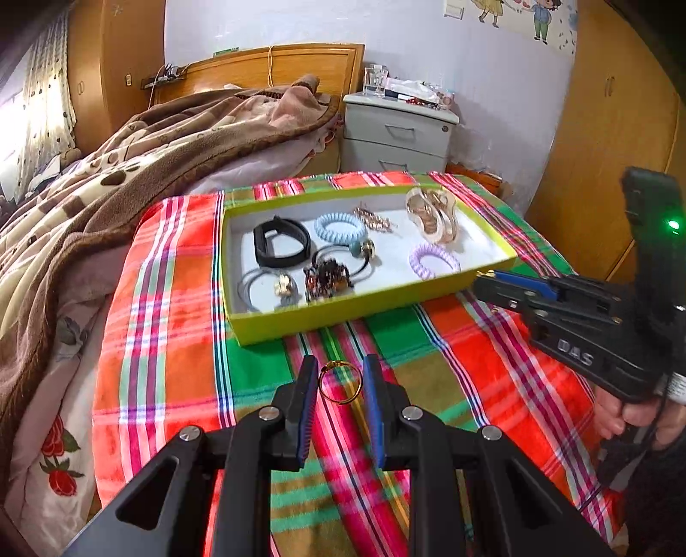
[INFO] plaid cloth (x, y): 172,343
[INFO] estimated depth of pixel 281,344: 19 cm
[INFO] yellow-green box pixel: 326,319
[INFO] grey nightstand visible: yep
